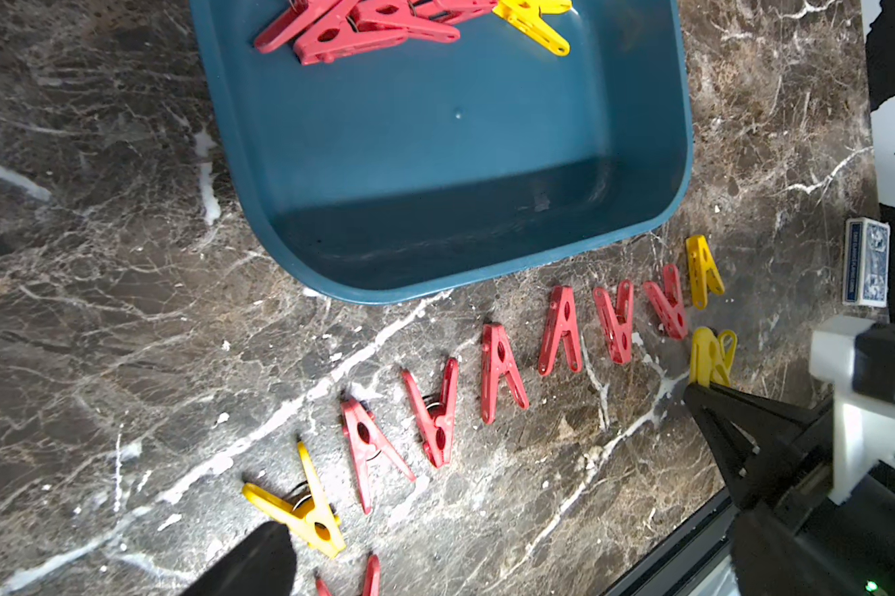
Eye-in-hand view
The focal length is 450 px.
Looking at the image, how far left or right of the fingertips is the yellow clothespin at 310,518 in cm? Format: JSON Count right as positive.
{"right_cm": -9.5}

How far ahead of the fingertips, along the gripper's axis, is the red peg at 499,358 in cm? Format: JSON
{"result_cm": 16.1}

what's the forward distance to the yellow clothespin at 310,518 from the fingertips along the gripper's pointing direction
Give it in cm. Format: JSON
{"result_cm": 8.5}

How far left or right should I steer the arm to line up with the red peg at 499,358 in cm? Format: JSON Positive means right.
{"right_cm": -0.5}

